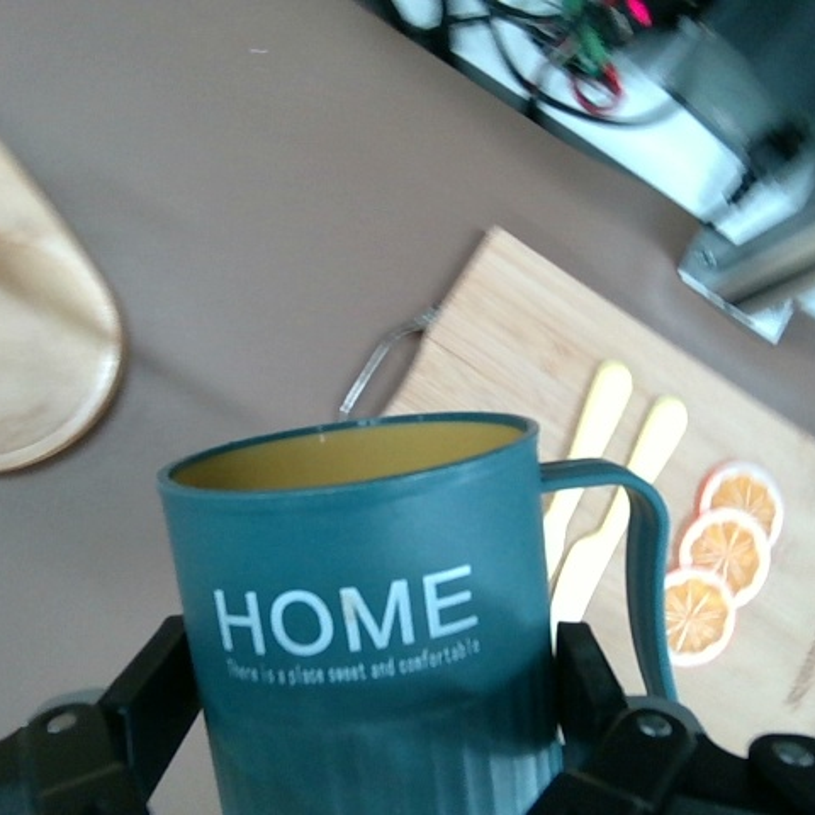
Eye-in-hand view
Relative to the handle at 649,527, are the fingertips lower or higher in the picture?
lower
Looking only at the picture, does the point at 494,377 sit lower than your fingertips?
no
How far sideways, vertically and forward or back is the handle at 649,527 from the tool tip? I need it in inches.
right: 3 in, then up: 1 in, then forward: 0 in
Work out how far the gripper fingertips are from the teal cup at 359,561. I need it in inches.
approximately 3 in
